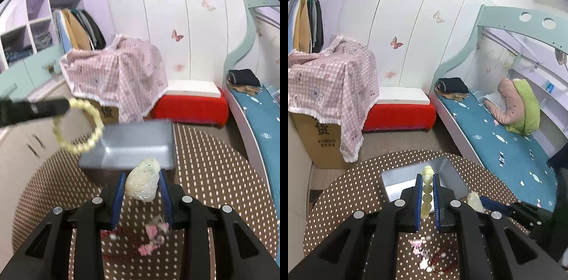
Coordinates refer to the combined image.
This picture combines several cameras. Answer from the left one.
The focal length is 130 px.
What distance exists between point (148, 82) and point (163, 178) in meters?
0.99

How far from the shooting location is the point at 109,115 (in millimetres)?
974

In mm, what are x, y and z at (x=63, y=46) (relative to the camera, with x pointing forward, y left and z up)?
(731, 598, 740)

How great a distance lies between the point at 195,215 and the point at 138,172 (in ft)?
0.24

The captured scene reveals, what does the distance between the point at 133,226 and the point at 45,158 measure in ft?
2.59

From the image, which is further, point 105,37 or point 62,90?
point 105,37

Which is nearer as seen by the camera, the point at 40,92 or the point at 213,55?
the point at 40,92

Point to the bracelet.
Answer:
(91, 141)

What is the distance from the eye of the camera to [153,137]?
0.25 meters

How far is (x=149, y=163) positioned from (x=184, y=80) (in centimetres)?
141.3

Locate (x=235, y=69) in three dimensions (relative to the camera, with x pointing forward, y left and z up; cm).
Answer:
(98.4, -99.7, 75.2)

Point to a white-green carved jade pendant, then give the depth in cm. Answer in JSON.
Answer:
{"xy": [142, 181], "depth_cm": 11.9}

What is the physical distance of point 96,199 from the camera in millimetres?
77

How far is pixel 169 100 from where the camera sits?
1.15 m

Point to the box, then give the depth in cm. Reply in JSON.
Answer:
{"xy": [128, 143], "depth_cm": 27.4}

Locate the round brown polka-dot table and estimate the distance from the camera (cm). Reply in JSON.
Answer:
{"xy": [208, 172], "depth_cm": 21.1}

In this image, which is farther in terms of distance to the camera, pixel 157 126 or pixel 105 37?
pixel 105 37

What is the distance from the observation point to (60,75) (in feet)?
2.69

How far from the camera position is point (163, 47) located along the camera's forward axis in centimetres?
111.0

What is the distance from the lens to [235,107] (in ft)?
2.98

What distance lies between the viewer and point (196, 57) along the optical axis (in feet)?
3.59
